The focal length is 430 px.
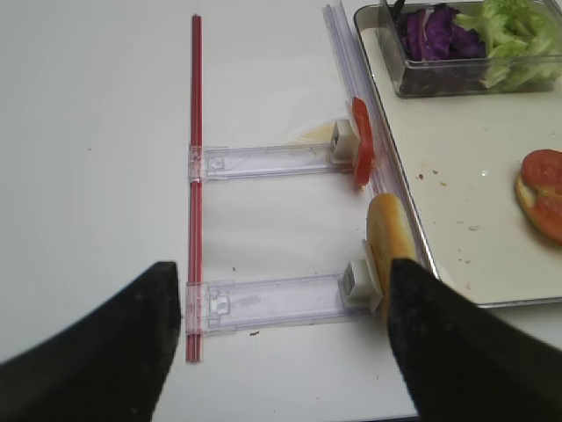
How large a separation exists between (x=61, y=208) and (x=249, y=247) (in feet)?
0.55

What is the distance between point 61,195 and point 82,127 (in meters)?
0.08

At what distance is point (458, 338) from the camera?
3.07 inches

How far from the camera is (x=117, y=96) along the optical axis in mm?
450

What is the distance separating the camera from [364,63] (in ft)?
1.55

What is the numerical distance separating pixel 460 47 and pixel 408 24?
0.201 ft

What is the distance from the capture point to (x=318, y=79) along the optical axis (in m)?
0.47

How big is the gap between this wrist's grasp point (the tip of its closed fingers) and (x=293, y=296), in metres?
0.22

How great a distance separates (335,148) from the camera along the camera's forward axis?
15.84 inches

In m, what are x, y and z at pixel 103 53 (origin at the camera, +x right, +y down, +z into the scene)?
(-0.201, -0.154, 0.486)

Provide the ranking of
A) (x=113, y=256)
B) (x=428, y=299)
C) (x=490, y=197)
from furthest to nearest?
1. (x=490, y=197)
2. (x=113, y=256)
3. (x=428, y=299)

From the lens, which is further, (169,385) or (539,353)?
(169,385)

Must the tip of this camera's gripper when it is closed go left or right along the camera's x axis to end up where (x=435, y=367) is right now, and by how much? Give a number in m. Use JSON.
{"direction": "right", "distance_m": 0.030}

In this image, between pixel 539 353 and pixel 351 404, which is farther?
pixel 351 404

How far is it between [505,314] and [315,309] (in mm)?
147

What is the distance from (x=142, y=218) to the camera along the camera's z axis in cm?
37.2

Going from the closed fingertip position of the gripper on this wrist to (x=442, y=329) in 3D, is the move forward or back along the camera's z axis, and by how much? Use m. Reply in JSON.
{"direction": "back", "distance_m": 0.036}

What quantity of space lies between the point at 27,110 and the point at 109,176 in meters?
0.12

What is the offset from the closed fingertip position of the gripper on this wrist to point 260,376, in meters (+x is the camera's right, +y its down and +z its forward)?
(-0.017, 0.104, 0.185)

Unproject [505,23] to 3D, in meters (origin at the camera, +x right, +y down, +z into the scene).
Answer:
(0.234, -0.175, 0.454)

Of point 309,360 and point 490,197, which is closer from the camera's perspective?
point 309,360

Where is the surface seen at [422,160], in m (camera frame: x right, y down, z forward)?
(0.135, -0.029, 0.415)

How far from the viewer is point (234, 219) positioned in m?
0.38

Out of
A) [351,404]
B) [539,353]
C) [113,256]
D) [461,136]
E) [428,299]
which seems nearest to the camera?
[539,353]

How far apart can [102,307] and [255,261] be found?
10.45 inches

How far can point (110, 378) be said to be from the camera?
7.5 cm

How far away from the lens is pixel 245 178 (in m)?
0.40
